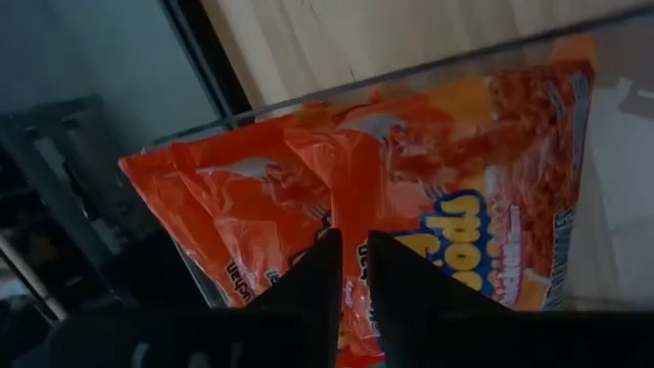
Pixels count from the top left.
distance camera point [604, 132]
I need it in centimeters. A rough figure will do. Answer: 15cm
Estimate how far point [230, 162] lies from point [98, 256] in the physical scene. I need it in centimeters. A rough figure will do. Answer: 247cm
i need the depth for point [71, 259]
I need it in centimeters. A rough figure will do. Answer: 208cm
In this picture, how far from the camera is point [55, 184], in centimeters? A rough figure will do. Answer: 214cm
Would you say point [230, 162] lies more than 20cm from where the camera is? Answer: no
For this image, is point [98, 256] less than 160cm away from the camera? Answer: no
